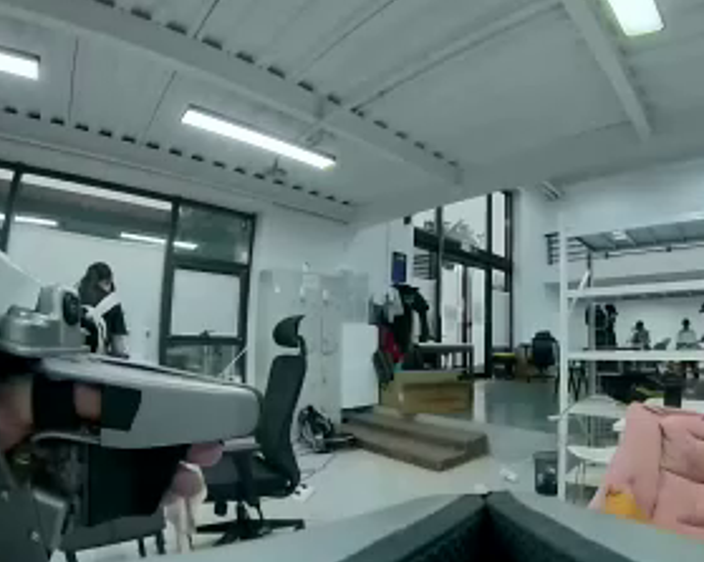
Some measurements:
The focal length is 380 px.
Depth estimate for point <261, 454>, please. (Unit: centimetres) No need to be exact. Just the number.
219
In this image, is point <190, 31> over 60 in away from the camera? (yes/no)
Yes.
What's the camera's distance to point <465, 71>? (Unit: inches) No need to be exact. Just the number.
98
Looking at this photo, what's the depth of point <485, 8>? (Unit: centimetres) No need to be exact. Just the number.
190
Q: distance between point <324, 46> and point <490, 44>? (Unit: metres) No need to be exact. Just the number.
1.10
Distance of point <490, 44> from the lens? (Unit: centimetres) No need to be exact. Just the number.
217
